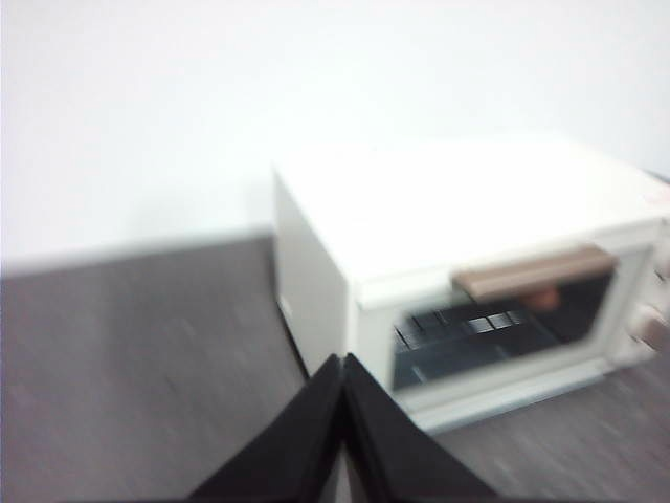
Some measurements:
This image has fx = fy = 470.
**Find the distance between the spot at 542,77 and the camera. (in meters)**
0.818 meters

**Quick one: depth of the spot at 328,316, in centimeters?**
38.0 centimeters

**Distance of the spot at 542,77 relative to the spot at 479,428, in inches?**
24.5 inches

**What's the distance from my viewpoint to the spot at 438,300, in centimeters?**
35.9 centimeters

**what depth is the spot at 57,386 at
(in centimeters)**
49.1 centimeters

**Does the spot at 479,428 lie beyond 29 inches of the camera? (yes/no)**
No

